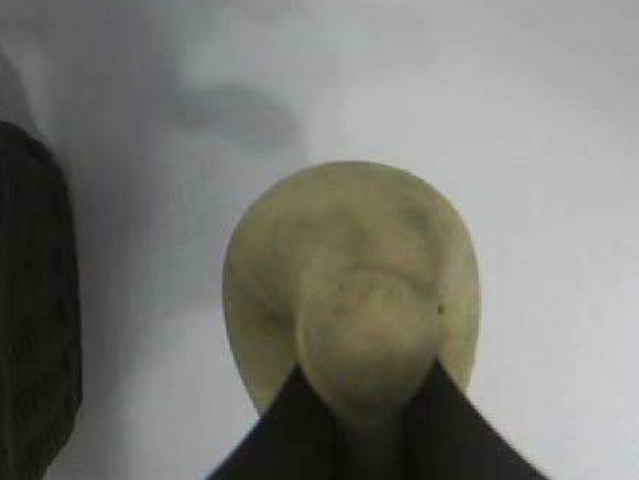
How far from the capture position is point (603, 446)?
0.912 ft

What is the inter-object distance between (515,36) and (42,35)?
0.195 metres

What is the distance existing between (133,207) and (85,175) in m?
0.024

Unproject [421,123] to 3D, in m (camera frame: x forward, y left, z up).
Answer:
(0.286, -0.040, 0.046)

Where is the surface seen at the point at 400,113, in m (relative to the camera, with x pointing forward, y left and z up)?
(0.287, -0.032, 0.050)

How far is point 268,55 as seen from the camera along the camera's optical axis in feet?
0.973

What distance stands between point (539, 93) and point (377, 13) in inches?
2.82

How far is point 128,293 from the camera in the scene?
1.007 ft

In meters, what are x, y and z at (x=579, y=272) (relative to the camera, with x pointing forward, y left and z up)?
(0.279, -0.099, -0.013)

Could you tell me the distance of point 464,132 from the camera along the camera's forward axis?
0.284 metres

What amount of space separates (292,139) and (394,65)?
50 mm

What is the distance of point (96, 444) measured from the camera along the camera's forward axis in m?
0.309

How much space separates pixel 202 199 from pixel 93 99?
0.206ft

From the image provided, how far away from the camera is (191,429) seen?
0.304m

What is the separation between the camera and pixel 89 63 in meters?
0.309

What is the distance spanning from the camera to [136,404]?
1.007 ft

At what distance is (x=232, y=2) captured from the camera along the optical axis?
0.299 m

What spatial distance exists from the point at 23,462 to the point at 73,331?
0.223 ft
